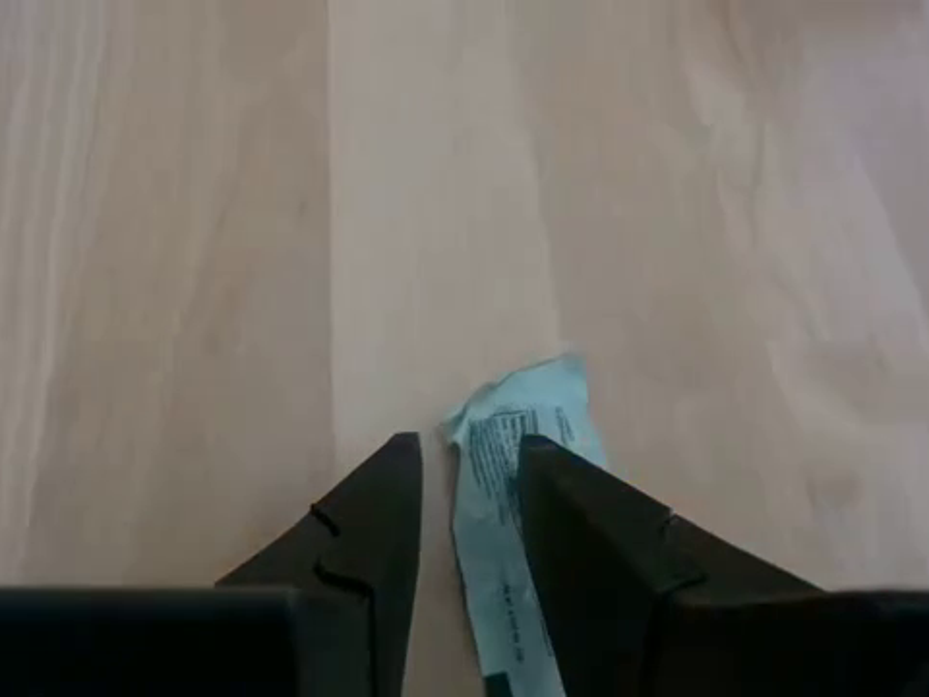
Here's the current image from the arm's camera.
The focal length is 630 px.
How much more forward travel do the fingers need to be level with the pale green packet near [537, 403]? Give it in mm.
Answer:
11 mm
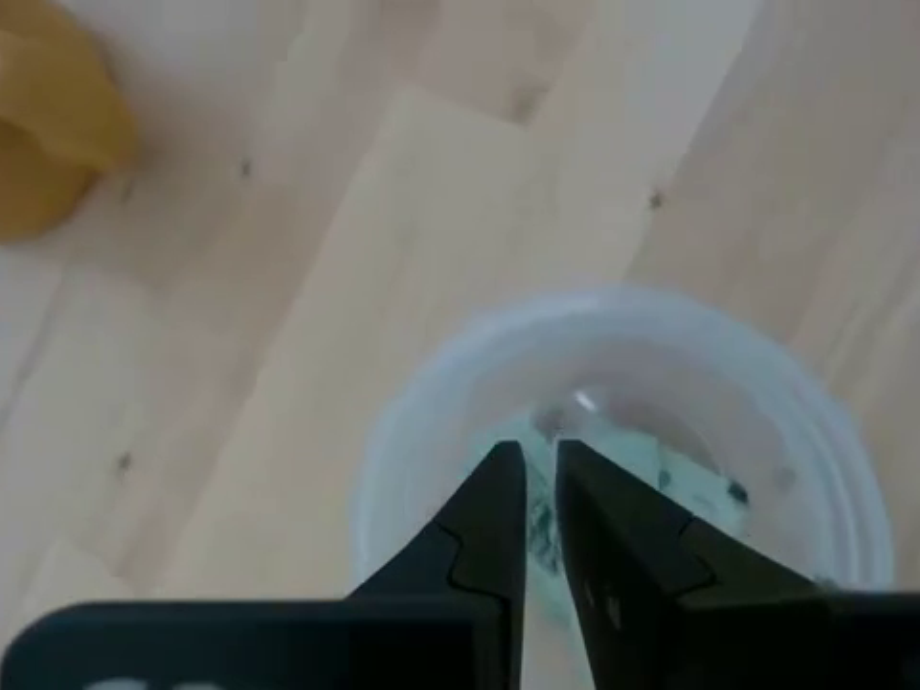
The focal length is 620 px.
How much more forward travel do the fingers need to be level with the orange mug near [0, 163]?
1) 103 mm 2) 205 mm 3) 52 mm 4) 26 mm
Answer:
1)
